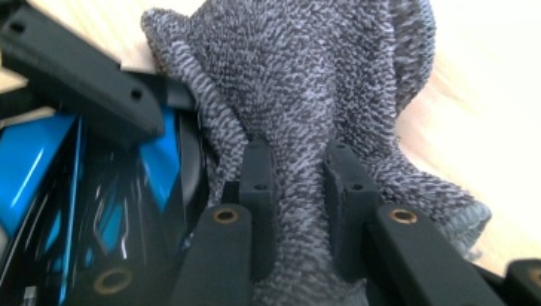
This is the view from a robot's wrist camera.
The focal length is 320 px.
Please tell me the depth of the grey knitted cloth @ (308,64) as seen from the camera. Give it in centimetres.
About 8.4 centimetres.
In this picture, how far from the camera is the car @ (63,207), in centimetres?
8.4 centimetres or so.
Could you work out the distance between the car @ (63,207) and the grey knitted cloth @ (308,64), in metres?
approx 0.075 metres
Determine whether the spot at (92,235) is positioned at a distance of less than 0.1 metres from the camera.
yes
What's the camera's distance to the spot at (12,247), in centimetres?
That's 8.0 centimetres.
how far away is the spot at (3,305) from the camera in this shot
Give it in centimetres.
The depth is 7.3 centimetres.
